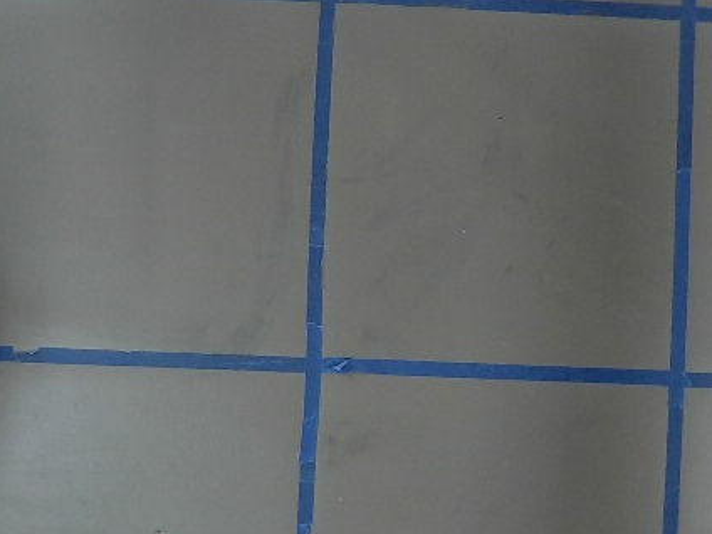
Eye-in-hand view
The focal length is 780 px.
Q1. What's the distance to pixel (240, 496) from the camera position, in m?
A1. About 0.489 meters

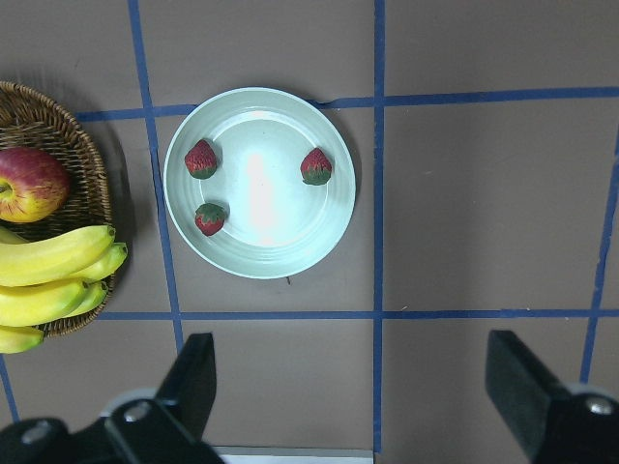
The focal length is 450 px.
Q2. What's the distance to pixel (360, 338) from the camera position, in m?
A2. About 0.529 meters

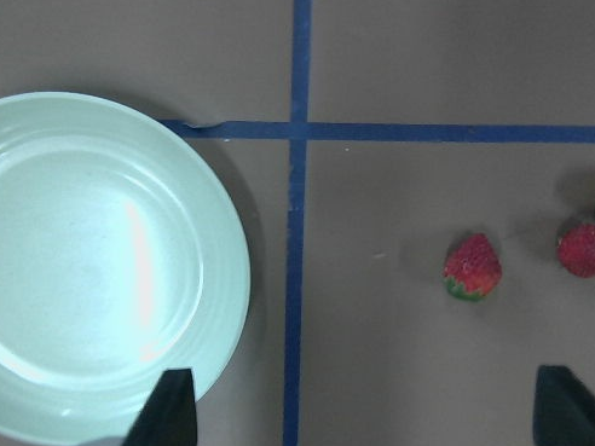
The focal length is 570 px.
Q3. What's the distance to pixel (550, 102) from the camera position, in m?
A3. About 0.323 meters

